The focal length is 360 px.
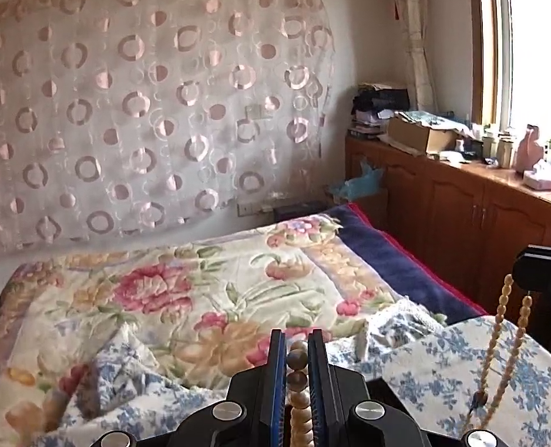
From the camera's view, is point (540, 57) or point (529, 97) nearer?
point (540, 57)

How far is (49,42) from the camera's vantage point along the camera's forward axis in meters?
1.492

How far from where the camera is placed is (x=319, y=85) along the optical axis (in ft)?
6.937

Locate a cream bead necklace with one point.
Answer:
(301,444)

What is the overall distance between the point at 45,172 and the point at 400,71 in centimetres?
224.9

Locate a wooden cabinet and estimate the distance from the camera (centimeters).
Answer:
(474,204), 142.7 centimeters

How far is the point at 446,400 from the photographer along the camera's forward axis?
34.3 cm

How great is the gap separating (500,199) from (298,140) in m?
1.254

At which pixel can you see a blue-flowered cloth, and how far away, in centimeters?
(533, 409), 30.0 centimeters

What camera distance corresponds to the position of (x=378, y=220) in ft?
6.518

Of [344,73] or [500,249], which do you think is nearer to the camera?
[500,249]

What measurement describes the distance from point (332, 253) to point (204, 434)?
1.257m

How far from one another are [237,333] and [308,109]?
1613 millimetres

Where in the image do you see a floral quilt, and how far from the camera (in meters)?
[192,292], 1.112 meters

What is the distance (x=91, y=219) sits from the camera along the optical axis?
1905 mm

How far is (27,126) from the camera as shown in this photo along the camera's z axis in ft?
5.242

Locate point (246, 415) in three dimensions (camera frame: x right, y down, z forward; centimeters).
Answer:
(-0.7, 4.4, 7.6)

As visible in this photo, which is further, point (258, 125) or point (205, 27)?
point (258, 125)

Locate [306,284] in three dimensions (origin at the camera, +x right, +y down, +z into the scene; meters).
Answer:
(0.097, 0.191, 1.111)

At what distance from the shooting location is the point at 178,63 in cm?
180.7

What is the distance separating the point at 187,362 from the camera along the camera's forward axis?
31.37 inches
